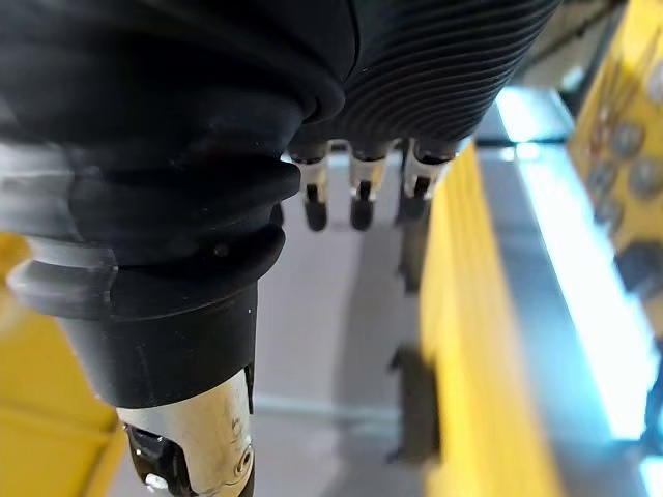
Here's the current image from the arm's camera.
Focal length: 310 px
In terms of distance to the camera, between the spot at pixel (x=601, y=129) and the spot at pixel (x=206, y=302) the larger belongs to the spot at pixel (x=601, y=129).
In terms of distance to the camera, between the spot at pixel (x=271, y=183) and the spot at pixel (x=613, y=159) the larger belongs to the spot at pixel (x=613, y=159).
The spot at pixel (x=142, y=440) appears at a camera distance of 78 mm.
